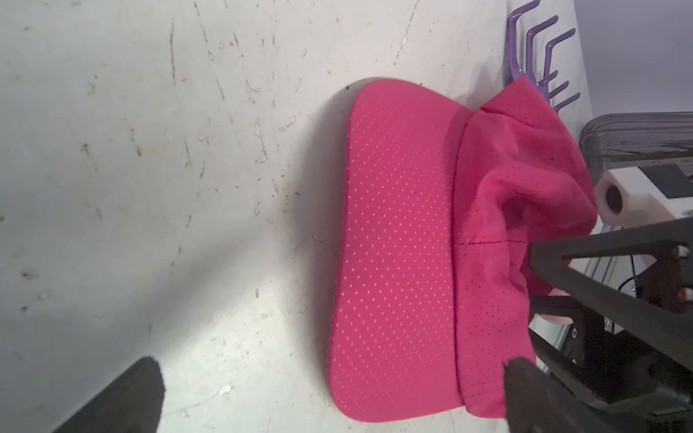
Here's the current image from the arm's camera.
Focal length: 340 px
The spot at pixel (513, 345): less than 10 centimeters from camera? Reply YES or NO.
NO
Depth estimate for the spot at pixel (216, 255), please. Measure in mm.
130 millimeters
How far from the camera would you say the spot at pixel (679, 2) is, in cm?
39.3 centimeters
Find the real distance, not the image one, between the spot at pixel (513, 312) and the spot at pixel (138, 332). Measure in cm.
17.5 centimeters
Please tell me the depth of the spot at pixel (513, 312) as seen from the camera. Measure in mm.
192 millimeters
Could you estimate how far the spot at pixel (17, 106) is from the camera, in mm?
90 millimeters
